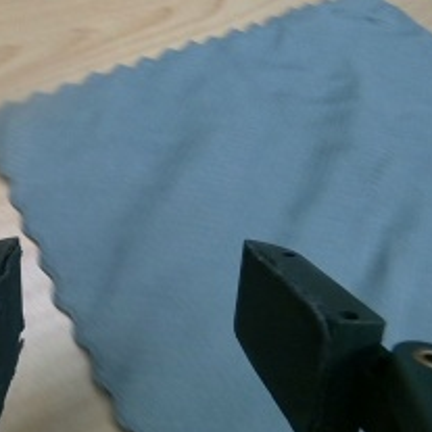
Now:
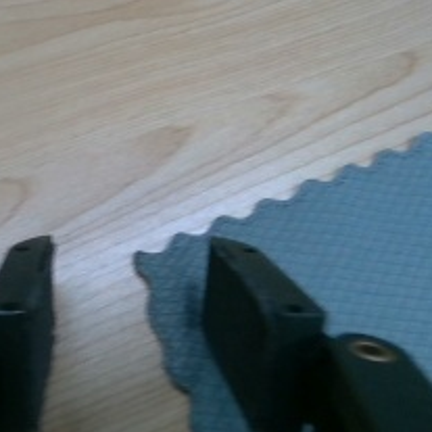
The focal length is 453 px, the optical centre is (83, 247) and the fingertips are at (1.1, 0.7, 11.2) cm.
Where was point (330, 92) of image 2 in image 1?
[114, 28]
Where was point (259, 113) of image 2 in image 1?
[66, 38]
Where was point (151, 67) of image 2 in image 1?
out of view
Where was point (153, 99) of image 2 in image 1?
out of view
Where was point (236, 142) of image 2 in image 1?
[50, 54]
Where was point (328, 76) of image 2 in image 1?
[113, 19]
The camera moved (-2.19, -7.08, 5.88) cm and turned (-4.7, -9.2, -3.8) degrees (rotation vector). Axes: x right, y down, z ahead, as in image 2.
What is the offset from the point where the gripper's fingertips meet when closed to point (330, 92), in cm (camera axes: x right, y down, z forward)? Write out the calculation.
Match in image 1: (114, 28)
Lens distortion: small
Without the rotation = (114, 28) rotated by (4.7, 9.2, 3.8) degrees = (209, -22)
Parallax in x = 209 - 330 = -121 px
Pixels from centre = 209 - 83 = 126 px
Depth = (focal length · move right - pixels from centre · move ahead) / parallax = (453 · (-2.19) - 126 · 5.88) / (-121) = (-992.07 - 740.88) / (-121) = -1732.95 / (-121) = 14.3 cm
Right of the camera = (x - centre x) · depth / focal length = (330 - 83) · 14.3 / 453 = 7.8 cm
Down from the camera = (y - centre y) · depth / focal length = (92 - 247) · 14.3 / 453 = -4.9 cm
Offset = (right, down, depth) - fingertips = (7.8, -4.9, 14.3) - (1.1, 0.7, 11.2) = (6.7, -5.6, 3.1) cm
Between the fingers? no
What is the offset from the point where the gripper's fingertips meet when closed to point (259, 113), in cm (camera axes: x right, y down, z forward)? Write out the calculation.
Match in image 1: (66, 38)
Lens distortion: small
Without the rotation = (66, 38) rotated by (4.7, 9.2, 3.8) degrees = (156, -10)
Parallax in y = -10 - 113 = -123 px
Pixels from centre = -10 - 247 = -257 px
Depth = (focal length · move down - pixels from centre · move ahead) / parallax = (453 · (-7.08) - (-257) · 5.88) / (-123) = (-3207.24 - (-1511.16)) / (-123) = -1696.08 / (-123) = 13.8 cm
Right of the camera = (x - centre x) · depth / focal length = (259 - 83) · 13.8 / 453 = 5.4 cm
Down from the camera = (y - centre y) · depth / focal length = (113 - 247) · 13.8 / 453 = -4.1 cm
Offset = (right, down, depth) - fingertips = (5.4, -4.1, 13.8) - (1.1, 0.7, 11.2) = (4.3, -4.8, 2.6) cm
Between the fingers? no
